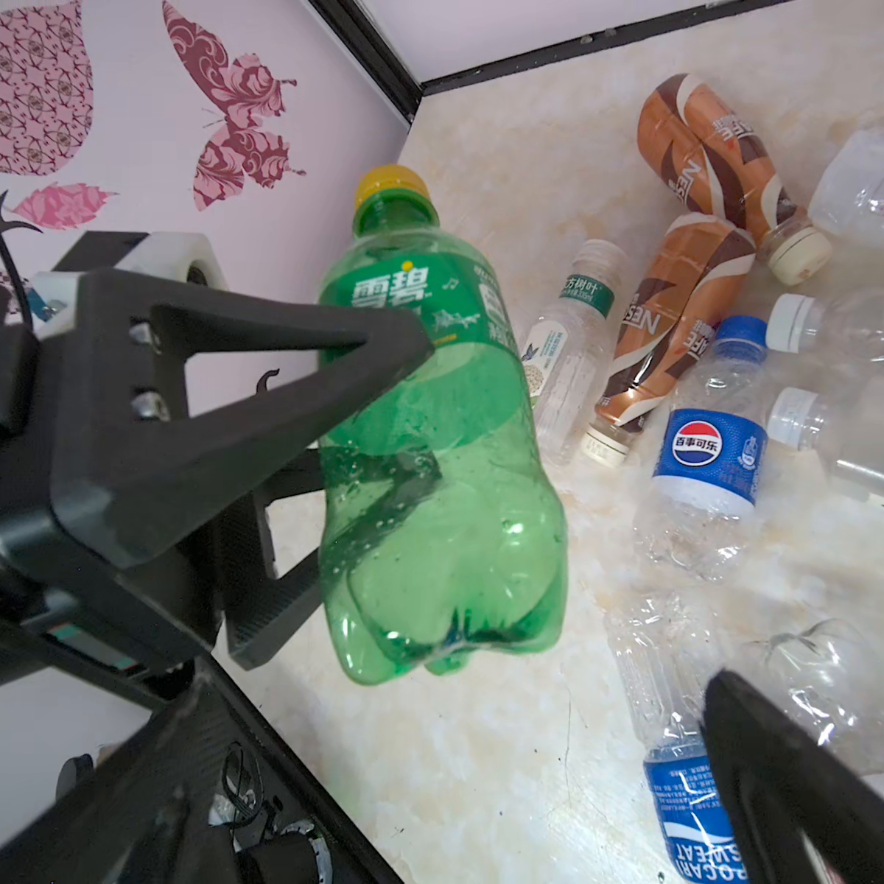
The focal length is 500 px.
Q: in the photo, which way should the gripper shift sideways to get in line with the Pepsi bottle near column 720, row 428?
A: Right
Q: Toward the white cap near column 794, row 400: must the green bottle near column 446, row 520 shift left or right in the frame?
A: Right
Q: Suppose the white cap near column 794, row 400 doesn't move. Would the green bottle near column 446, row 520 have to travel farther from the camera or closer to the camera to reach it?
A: Farther
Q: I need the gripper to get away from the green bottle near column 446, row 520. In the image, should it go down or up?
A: Down
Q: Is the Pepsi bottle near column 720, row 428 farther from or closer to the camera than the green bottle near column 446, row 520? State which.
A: Farther
